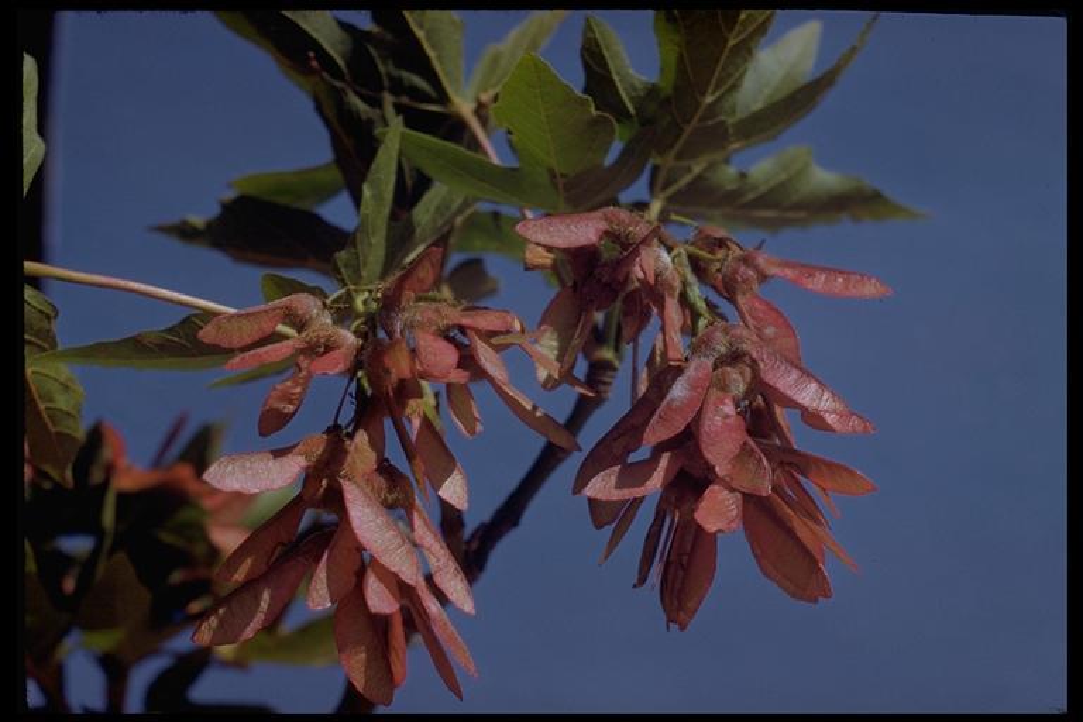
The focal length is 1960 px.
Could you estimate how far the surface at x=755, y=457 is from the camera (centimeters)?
About 38.8 centimeters from the camera.

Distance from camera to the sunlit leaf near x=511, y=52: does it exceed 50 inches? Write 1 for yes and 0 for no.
0

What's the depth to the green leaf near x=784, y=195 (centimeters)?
The green leaf near x=784, y=195 sits about 56.0 centimeters away.

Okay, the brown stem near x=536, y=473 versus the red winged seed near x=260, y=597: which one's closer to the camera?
The red winged seed sits closer.

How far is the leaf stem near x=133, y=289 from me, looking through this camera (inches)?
About 17.6 inches.

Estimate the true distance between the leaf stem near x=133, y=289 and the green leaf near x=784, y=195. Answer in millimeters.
Straight line: 201 millimeters.

